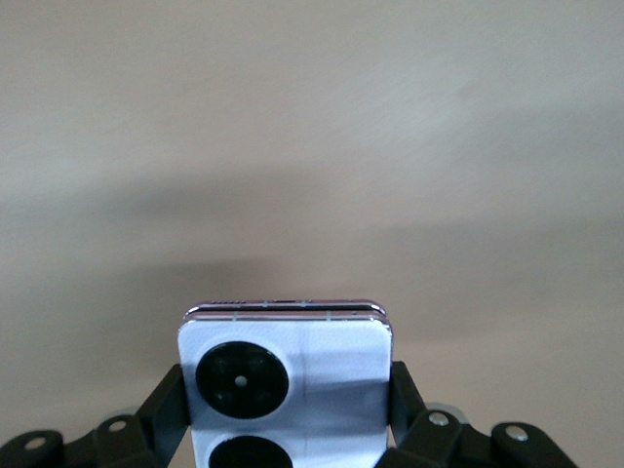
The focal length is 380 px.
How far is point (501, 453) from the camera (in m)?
0.096
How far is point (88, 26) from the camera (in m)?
0.246
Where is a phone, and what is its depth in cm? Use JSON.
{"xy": [287, 377], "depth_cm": 13.4}
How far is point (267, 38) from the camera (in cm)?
25.1
